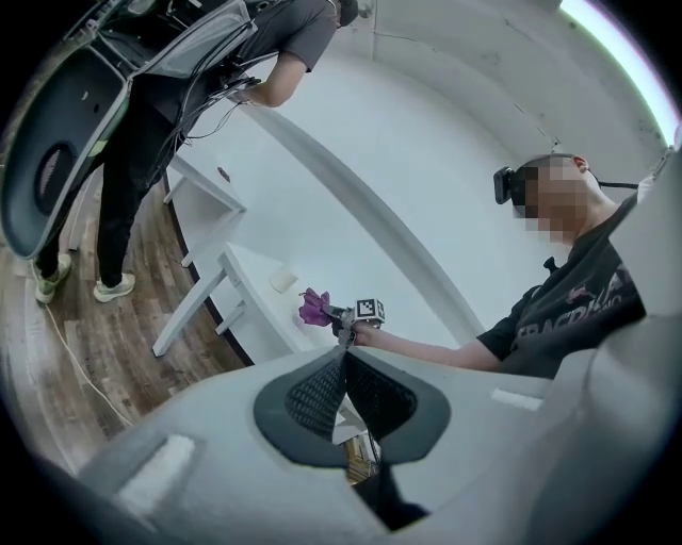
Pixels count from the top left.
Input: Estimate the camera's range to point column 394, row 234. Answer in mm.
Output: 1050 mm
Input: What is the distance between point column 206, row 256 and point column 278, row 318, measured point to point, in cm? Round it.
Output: 114 cm
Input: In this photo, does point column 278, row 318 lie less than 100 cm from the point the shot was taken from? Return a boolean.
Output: True
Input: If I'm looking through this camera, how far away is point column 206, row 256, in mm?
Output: 1074 mm
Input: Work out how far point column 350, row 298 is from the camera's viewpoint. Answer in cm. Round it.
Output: 101 cm
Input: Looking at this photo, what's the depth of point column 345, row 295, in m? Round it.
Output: 1.02 m
